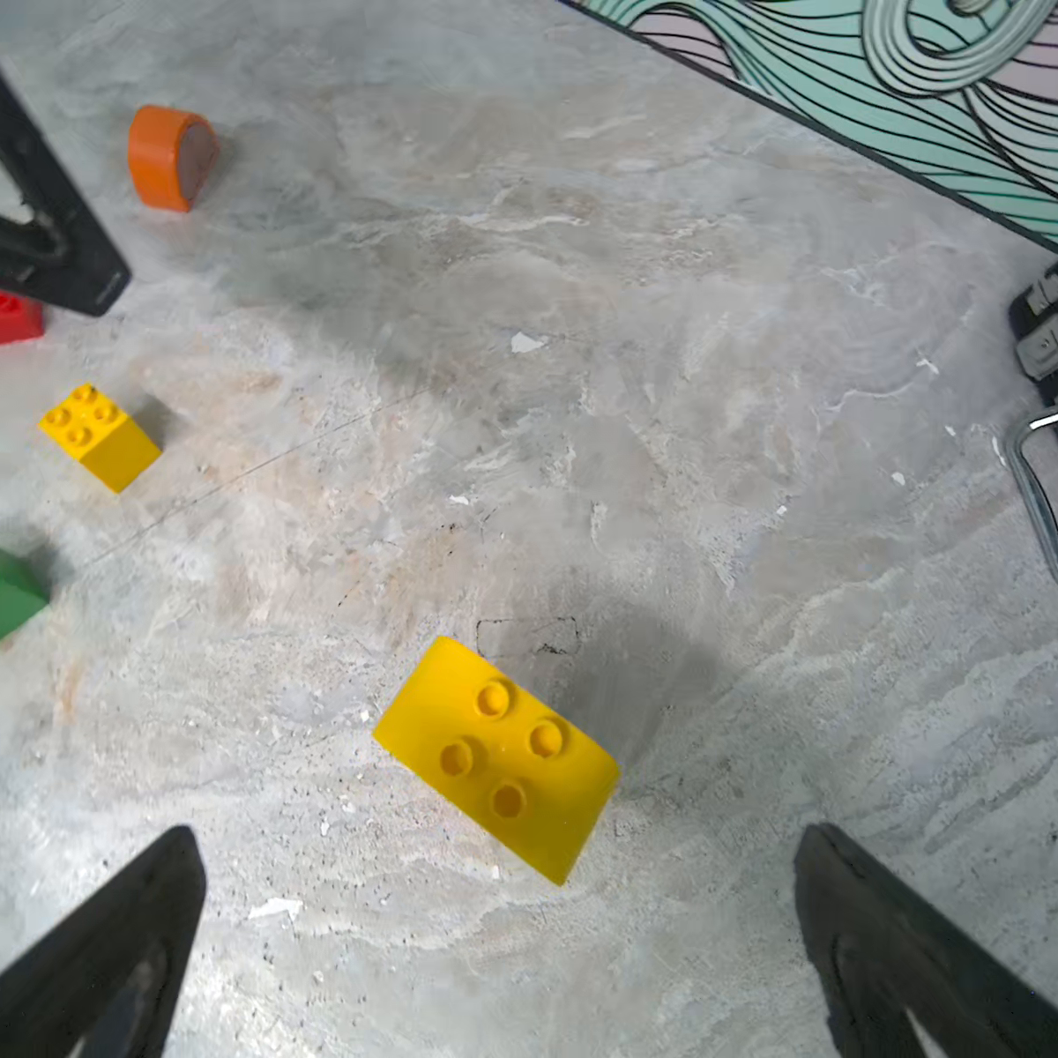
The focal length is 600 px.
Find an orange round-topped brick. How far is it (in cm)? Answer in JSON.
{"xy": [174, 141], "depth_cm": 38.3}
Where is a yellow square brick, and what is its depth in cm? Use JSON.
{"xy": [468, 729], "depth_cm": 15.4}
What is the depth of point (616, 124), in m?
0.471
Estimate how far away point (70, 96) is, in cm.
43.9
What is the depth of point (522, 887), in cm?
27.9
